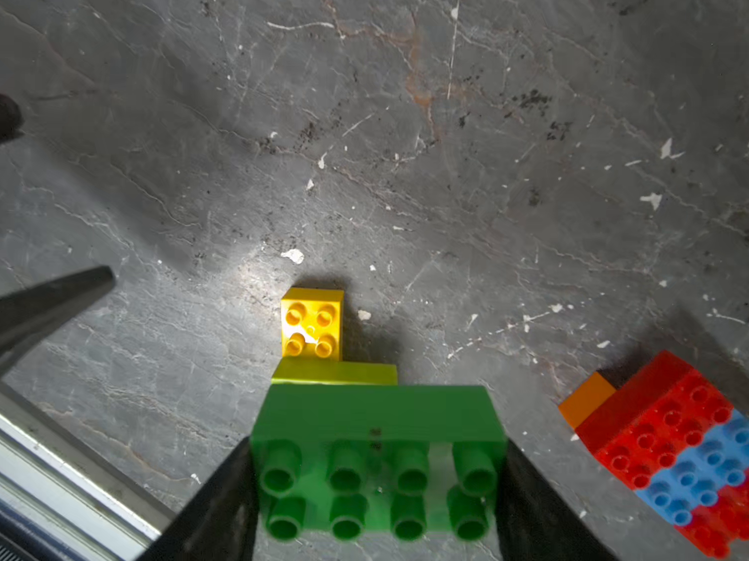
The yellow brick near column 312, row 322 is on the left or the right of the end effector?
Left.
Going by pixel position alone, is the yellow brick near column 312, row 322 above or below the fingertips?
Above.
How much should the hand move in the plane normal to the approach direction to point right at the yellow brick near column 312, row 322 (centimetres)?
3.9 cm left, 2.0 cm down.
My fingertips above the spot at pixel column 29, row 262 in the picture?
No.
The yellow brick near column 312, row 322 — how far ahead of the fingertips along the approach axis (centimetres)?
About 8.6 cm.
